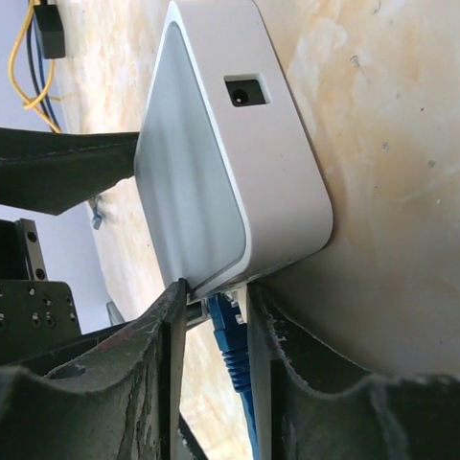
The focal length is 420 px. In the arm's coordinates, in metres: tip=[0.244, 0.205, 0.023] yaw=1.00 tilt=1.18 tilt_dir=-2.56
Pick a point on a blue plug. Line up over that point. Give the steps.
Blue plug: at (229, 335)
Going straight down, the gripper lands at: (250, 281)
Offset right in the picture: about 0.018 m (as if seen from straight overhead; perspective puts the point's pixel left of the landing spot)
Offset up in the picture: about -0.005 m
Picture right, in the arm's axes = (cos(yaw), sin(yaw)) = (cos(1.00), sin(1.00)) = (0.540, 0.841)
Picture up, in the arm's axes = (-sin(yaw), cos(yaw)) = (-0.841, 0.540)
Move = offset right * picture right + offset up * picture up = 0.018 * (0.540, 0.841) + (-0.005) * (-0.841, 0.540) = (0.014, 0.012) m
Target = tip + move = (0.244, 0.205) + (0.014, 0.012) = (0.258, 0.217) m
Length of the move = sqrt(0.014^2 + 0.012^2) = 0.018 m
Already lined up (within 0.02 m)? 0.018 < 0.02, so yes
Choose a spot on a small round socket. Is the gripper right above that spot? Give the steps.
Small round socket: at (246, 92)
Going straight down, the gripper lands at: (250, 281)
Offset right in the picture: about 0.021 m
Offset up in the picture: about 0.071 m
Picture right, in the arm's axes = (cos(yaw), sin(yaw)) = (cos(1.00), sin(1.00)) = (0.540, 0.841)
Picture up, in the arm's axes = (-sin(yaw), cos(yaw)) = (-0.841, 0.540)
Move = offset right * picture right + offset up * picture up = 0.021 * (0.540, 0.841) + 0.071 * (-0.841, 0.540) = (-0.048, 0.056) m
Target = tip + move = (0.244, 0.205) + (-0.048, 0.056) = (0.196, 0.261) m
Length of the move = sqrt((-0.048)^2 + 0.056^2) = 0.074 m
Lined up (within 0.02 m)? 0.074 >= 0.02, so no
